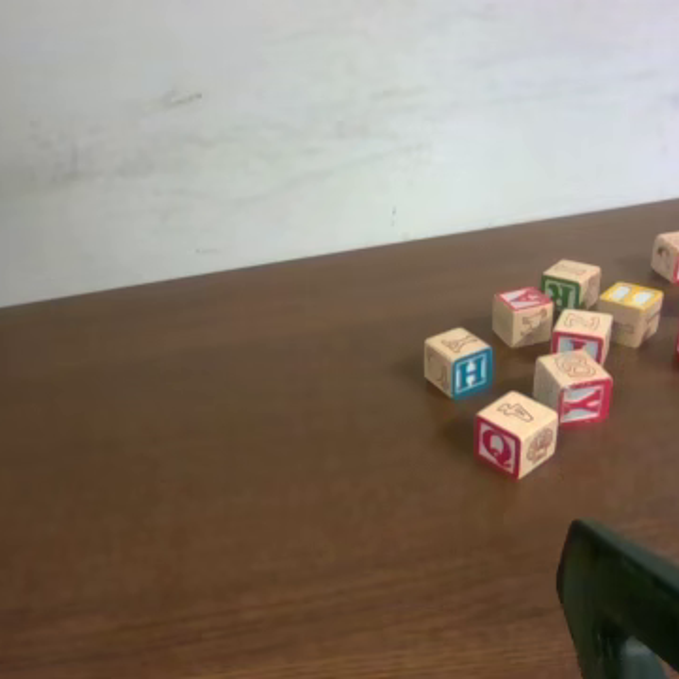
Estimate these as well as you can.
Input: Determine how far the end effector tips are from the block at (515, 423). In centimeters, please. Roughly is fine. Tell me briefly.
Output: The block at (515, 423) is located 26 cm from the end effector's fingertips.
